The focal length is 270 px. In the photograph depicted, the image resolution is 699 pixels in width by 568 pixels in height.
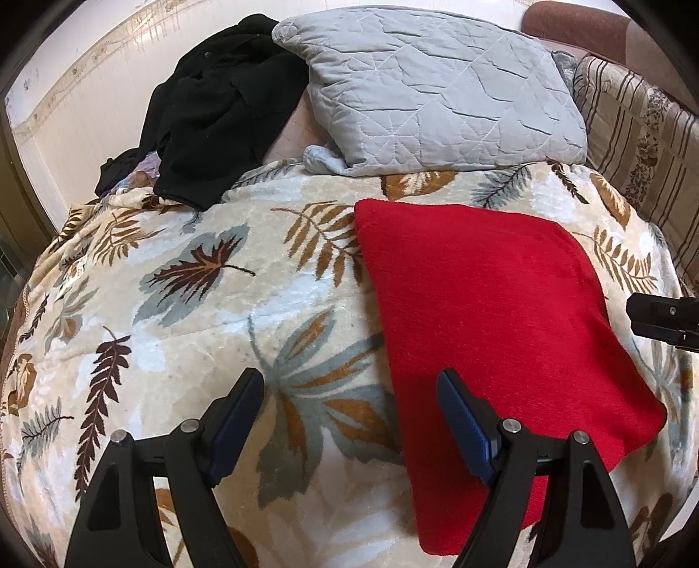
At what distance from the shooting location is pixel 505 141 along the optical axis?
302 millimetres

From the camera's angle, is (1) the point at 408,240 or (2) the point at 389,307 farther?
(1) the point at 408,240

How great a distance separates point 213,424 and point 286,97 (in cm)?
47.9

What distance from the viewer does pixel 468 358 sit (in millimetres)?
124

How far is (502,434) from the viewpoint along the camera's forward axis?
66mm

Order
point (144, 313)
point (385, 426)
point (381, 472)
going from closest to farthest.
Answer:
1. point (381, 472)
2. point (385, 426)
3. point (144, 313)

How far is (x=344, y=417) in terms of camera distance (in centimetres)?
16.6

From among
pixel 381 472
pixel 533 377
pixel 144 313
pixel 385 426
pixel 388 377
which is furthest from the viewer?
pixel 144 313

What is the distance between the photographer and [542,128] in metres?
0.299

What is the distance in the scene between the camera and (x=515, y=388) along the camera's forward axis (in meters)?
0.106

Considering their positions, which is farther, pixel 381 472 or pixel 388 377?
pixel 388 377

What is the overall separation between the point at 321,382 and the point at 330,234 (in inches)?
6.21

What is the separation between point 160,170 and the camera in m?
0.372

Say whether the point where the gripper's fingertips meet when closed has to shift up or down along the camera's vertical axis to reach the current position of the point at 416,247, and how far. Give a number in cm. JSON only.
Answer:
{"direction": "up", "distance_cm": 7.1}

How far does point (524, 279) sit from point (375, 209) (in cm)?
14.3

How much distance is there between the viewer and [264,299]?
23.0cm

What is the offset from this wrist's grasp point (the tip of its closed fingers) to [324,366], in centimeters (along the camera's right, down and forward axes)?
(-1.7, 1.3, 6.0)

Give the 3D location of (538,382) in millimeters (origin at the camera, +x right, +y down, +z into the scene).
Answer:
(93, 40, 103)

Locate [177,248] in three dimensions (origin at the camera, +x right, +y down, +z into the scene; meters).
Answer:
(-0.221, -0.067, 0.291)

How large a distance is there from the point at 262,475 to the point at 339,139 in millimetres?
376

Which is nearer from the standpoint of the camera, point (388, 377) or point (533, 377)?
point (533, 377)

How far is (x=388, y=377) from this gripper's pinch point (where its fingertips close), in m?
0.063

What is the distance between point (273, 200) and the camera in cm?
32.4

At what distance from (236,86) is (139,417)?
490 millimetres

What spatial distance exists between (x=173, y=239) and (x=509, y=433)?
401 millimetres

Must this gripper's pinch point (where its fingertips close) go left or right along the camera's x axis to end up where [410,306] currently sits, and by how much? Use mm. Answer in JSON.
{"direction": "right", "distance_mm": 37}

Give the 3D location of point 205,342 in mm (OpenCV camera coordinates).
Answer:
(-121, 36, 203)
